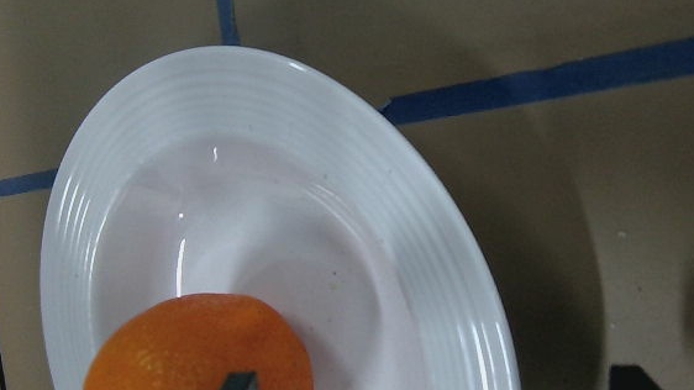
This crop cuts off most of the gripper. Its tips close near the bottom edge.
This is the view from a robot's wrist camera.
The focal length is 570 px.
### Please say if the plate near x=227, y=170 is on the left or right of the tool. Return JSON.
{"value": "left"}

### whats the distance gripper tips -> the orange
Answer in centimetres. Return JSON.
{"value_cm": 8.4}

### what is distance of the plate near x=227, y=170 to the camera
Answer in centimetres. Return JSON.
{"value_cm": 21.4}

